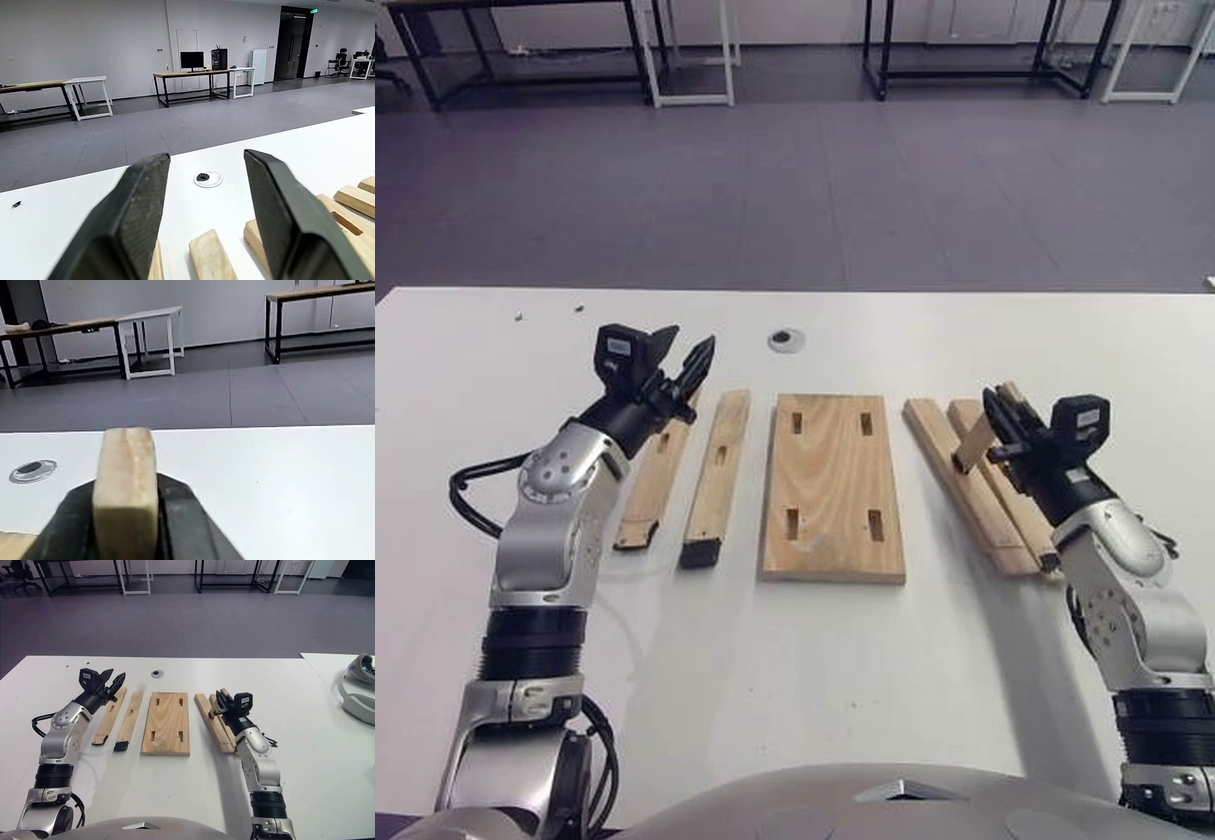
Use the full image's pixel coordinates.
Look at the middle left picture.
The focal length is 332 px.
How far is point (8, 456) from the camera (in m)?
0.387
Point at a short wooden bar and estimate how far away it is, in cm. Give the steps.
Pixel: (125, 498)
Edges: (99, 556), (154, 556)
Size in the image = 154 − 99 = 55 px
True size ≈ 1.1 cm
Depth = focal length × true size ÷ size in the image = 332 × 1.1 ÷ 55 = 6.6 cm
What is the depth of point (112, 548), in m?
0.067
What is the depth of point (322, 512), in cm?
22.3
